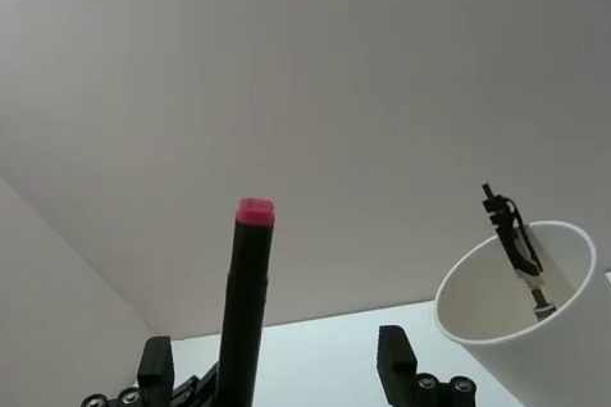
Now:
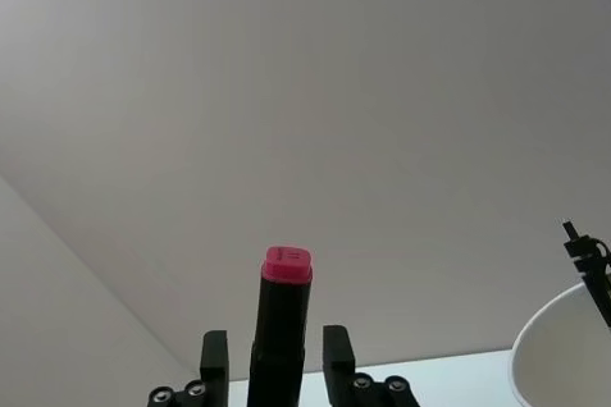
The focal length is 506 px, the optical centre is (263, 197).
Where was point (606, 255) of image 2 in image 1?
[514, 211]
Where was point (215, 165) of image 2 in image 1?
[183, 132]
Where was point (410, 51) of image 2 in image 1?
[361, 33]
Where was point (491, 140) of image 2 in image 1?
[430, 113]
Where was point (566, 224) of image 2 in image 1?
[485, 186]
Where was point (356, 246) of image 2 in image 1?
[313, 207]
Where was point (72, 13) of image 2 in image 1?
out of view
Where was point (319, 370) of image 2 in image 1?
[279, 322]
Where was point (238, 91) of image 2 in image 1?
[205, 63]
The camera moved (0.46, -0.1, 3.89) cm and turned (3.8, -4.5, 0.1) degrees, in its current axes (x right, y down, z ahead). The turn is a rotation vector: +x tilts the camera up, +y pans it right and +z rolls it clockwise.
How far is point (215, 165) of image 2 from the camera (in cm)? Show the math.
Match in image 1: (183, 132)
Lens distortion: small
With the camera's turn undone = (183, 132) rotated by (-3.8, 4.5, -0.1) degrees = (224, 166)
Parallax in x = 224 - 215 = 9 px, too small to triangulate
Depth by eye ≈ 48.7 cm
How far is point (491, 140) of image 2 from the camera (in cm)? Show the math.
Match in image 1: (430, 113)
Lens distortion: small
With the camera's turn undone = (430, 113) rotated by (-3.8, 4.5, -0.1) degrees = (473, 145)
Parallax in x = 473 - 491 = -18 px
Pixels from centre = 473 - 263 = 210 px
Depth = (focal length × move right - pixels from centre × move ahead) / parallax = (506 × 0.46 - 210 × 3.89) / (-18) = (232.76 - 816.9) / (-18) = -584.14 / (-18) = 32.5 cm
